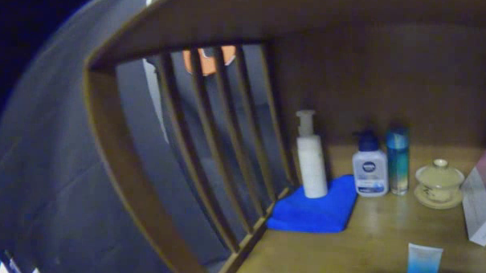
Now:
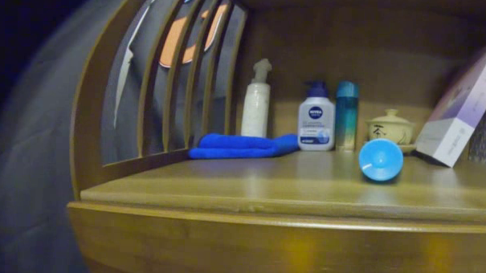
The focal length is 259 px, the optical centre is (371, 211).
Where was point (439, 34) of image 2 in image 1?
out of view
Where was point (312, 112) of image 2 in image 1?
[365, 167]
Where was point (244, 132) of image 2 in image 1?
[307, 188]
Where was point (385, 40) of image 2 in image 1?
[431, 72]
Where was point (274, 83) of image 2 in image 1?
[322, 129]
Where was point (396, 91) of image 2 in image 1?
[446, 126]
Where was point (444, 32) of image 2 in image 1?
out of view
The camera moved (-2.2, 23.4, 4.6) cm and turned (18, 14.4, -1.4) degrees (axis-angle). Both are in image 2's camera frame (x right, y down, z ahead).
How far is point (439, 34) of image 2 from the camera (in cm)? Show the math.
Match in image 1: out of view, so can't triangulate
Estimated depth ~ 37.1 cm
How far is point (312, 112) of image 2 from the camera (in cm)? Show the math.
Match in image 1: (365, 167)
Lens distortion: too large to triangulate
Estimated depth ~ 38.9 cm
